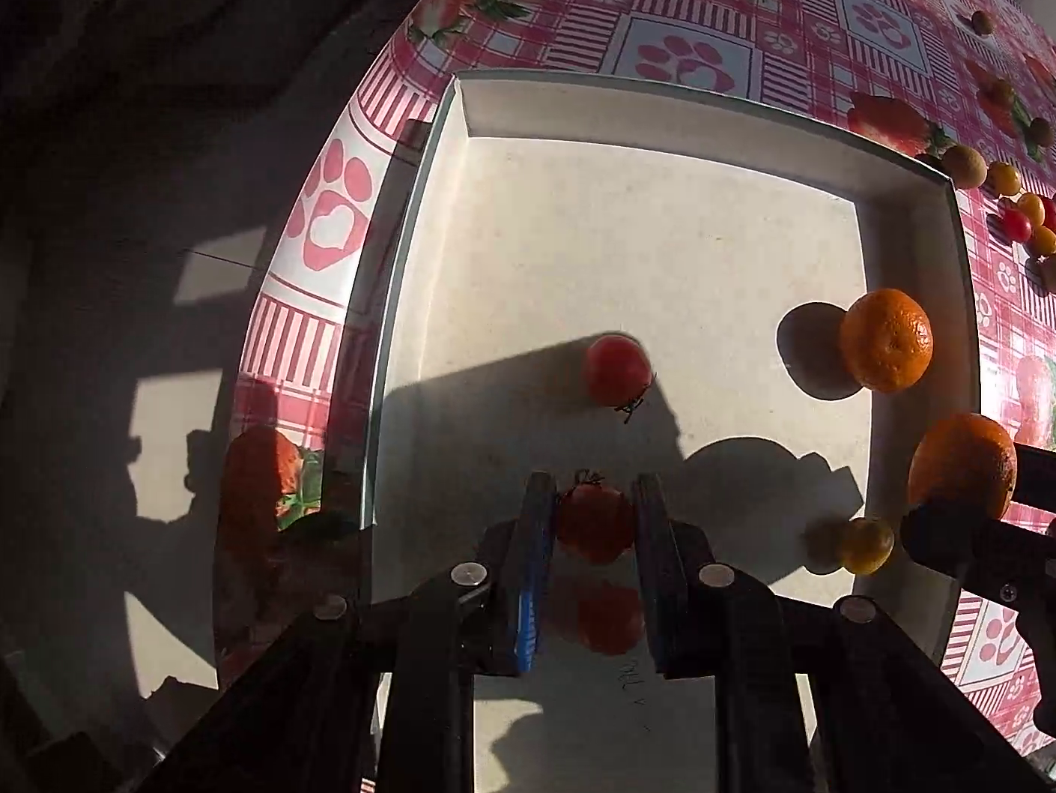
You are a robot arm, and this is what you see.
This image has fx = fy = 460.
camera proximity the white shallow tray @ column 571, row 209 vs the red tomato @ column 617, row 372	the red tomato
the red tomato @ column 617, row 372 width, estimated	2 centimeters
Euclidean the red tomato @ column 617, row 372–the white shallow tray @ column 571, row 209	7 centimeters
